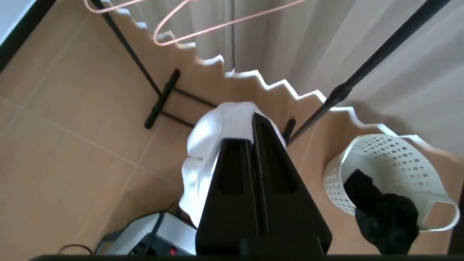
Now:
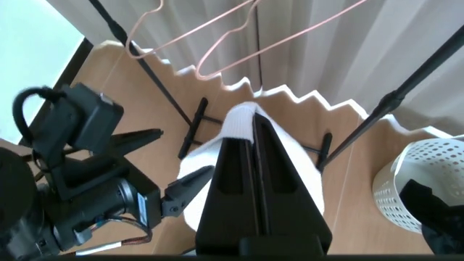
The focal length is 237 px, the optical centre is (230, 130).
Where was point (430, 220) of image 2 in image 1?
[364, 204]
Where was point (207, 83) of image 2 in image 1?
[181, 54]
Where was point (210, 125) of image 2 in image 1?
[180, 97]
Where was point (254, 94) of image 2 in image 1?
[226, 74]
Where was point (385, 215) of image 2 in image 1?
[330, 198]
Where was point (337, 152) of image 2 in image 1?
[295, 136]
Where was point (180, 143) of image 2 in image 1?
[148, 113]
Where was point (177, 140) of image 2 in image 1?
[144, 109]
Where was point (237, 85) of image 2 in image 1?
[211, 62]
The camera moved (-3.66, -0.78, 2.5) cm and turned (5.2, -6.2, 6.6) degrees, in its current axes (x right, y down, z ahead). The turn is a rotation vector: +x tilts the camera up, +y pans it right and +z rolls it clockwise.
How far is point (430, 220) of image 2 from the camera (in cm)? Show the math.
Match in image 1: (364, 204)
Lens distortion: small
With the camera's turn undone = (364, 204) rotated by (-5.2, 6.2, -6.6) degrees = (415, 215)
Parallax in x = 415 - 430 = -15 px
Pixels from centre = 415 - 230 = 185 px
Depth = (focal length · move right - pixels from centre · move ahead) / parallax = (237 · (-3.66) - 185 · 2.5) / (-15) = (-867.42 - 462.5) / (-15) = -1329.92 / (-15) = 88.7 cm
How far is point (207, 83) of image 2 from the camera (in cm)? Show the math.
Match in image 1: (181, 54)
Lens distortion: small
With the camera's turn undone = (181, 54) rotated by (-5.2, 6.2, -6.6) degrees = (201, 83)
Parallax in x = 201 - 207 = -6 px, too small to triangulate
Depth by eye ≈ 152.8 cm
